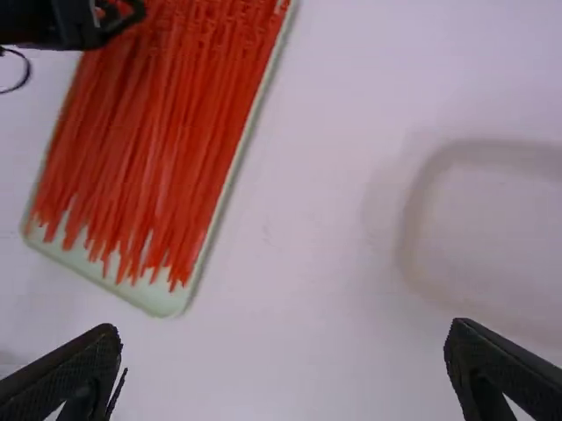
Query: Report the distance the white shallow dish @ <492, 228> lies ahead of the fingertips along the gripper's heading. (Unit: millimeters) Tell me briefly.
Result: Roughly 167 millimetres.
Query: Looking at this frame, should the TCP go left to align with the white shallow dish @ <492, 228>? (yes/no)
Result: No.
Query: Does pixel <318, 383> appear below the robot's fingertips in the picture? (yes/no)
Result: Yes.
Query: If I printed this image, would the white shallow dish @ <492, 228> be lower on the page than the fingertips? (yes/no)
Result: No.
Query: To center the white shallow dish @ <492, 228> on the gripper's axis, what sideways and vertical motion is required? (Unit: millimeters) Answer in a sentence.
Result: Move the gripper 163 millimetres right and 54 millimetres down.
